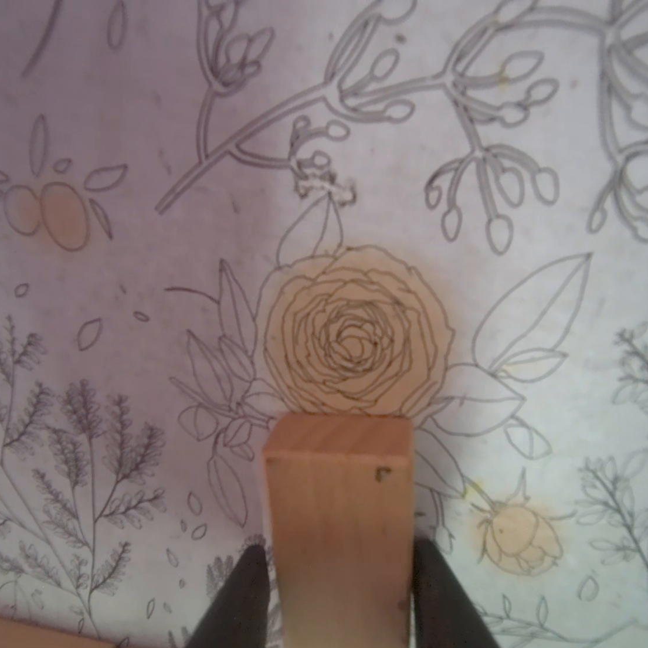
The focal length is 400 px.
wrist frame vert delta from the gripper's centerline to the short tan block at [338, 517] - Up by 0.024 m.
viewer distance to the short tan block at [338, 517] - 0.079 m.
